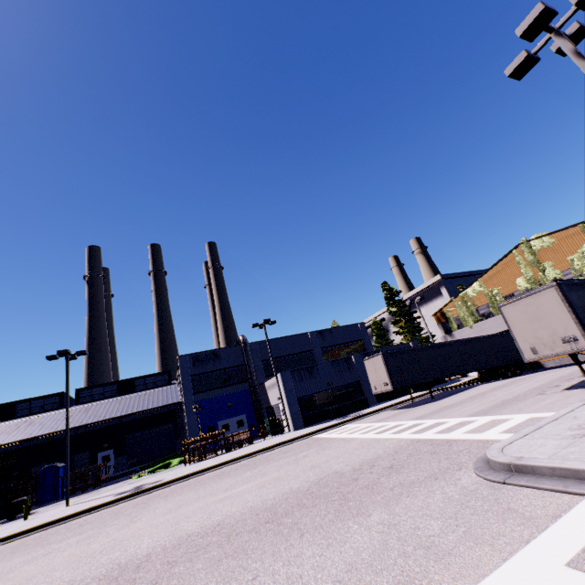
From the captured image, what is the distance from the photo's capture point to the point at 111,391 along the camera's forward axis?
3722 cm

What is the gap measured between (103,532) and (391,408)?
19568 mm

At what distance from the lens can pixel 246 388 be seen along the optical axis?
1283 inches

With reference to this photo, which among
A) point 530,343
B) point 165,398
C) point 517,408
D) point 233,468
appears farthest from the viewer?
point 165,398

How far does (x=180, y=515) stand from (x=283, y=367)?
25.5m

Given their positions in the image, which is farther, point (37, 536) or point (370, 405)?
point (370, 405)

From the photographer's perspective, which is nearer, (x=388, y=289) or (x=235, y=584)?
(x=235, y=584)

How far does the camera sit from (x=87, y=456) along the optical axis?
31531mm

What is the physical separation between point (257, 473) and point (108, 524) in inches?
242

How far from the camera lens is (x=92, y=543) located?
9.80m

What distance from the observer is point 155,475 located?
2267 centimetres

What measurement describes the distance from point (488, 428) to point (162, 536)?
10.9m

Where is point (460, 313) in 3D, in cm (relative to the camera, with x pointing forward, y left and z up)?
(3228, -1851, -237)

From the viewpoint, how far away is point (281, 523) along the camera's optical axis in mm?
6984

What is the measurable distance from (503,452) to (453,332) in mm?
29754

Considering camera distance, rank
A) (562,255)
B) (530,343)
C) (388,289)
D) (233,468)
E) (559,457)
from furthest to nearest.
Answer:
1. (388,289)
2. (562,255)
3. (233,468)
4. (530,343)
5. (559,457)

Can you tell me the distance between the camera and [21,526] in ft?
52.2

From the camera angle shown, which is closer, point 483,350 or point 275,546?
point 275,546

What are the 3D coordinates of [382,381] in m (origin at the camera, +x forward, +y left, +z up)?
(22.16, -6.82, -6.75)

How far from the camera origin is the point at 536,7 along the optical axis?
24.7 ft

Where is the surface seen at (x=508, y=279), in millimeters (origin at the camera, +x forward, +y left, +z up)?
(27625, -20417, 1252)

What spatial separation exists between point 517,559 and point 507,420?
27.1 ft

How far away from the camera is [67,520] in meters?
14.8
